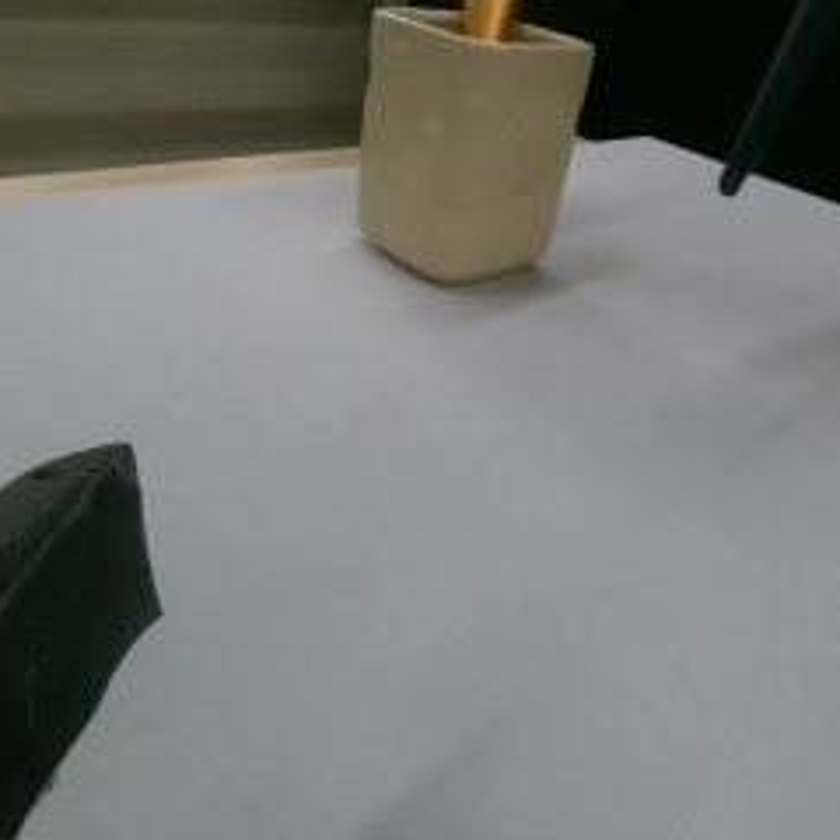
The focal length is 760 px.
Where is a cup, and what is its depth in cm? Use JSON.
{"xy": [470, 145], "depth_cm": 32.2}
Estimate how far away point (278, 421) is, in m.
0.257
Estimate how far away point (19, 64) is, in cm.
128.9
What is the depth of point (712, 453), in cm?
27.8
